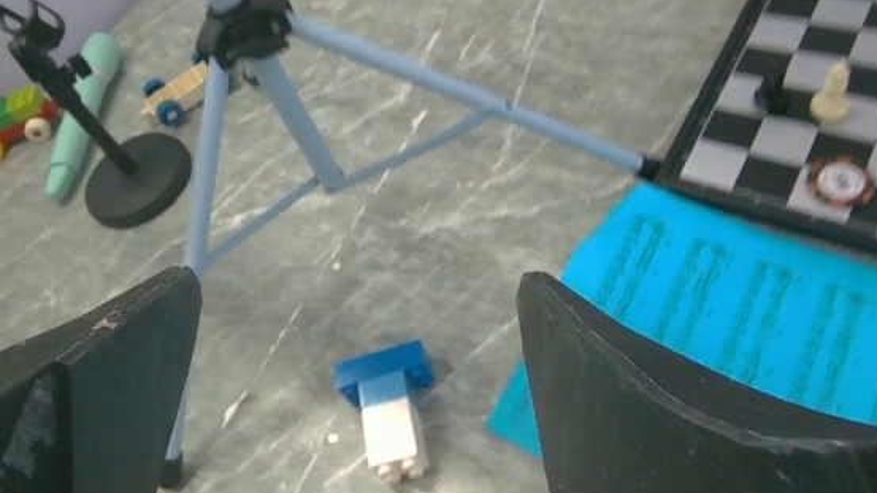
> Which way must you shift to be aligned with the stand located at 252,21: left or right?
left
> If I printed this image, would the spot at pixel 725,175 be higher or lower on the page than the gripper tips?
higher
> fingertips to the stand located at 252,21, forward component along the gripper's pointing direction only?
261 mm
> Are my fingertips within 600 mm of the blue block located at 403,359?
yes
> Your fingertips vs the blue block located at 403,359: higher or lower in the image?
higher
